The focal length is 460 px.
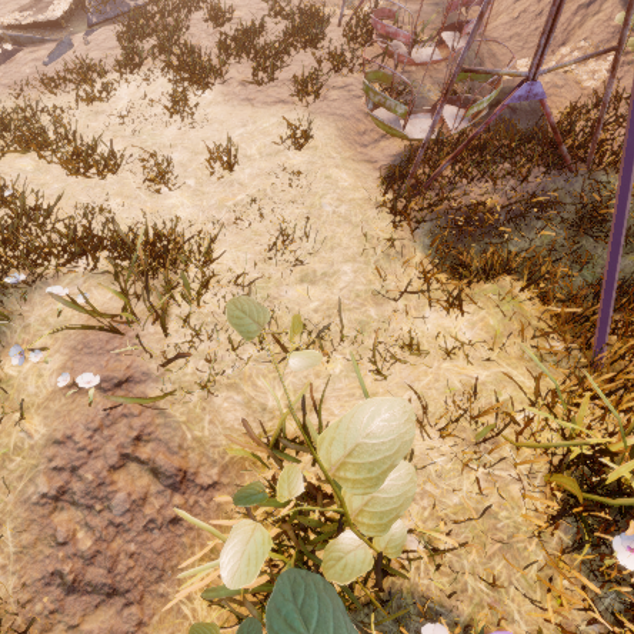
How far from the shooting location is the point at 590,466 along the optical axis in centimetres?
434

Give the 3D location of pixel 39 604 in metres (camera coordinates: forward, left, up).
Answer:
(4.37, 2.71, -2.80)

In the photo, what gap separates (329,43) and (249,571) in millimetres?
10992

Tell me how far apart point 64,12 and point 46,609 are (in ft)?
43.4

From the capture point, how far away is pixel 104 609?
4.51 meters

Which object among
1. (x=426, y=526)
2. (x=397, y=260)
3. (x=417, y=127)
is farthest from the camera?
(x=417, y=127)

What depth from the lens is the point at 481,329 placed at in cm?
573

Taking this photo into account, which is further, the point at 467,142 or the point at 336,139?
the point at 336,139

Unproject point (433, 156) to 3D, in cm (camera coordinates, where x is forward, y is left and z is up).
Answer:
(823, -206, 287)

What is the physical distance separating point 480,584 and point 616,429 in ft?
7.11

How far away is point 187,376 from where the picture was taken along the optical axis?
5341 millimetres

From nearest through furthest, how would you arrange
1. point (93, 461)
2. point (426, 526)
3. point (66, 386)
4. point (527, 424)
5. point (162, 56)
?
point (426, 526) < point (527, 424) < point (93, 461) < point (66, 386) < point (162, 56)

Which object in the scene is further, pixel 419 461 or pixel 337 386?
pixel 337 386

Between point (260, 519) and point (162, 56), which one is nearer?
point (260, 519)

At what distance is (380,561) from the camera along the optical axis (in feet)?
11.0

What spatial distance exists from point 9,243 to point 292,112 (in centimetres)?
561

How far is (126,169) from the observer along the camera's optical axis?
828 centimetres

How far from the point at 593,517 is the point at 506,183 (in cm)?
517

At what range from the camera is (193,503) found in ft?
15.7

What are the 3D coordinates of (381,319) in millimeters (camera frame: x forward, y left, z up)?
(6160, -858, -26)

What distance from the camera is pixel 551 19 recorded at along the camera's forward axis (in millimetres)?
5395

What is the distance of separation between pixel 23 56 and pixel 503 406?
13.1 meters

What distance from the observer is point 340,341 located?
5771mm
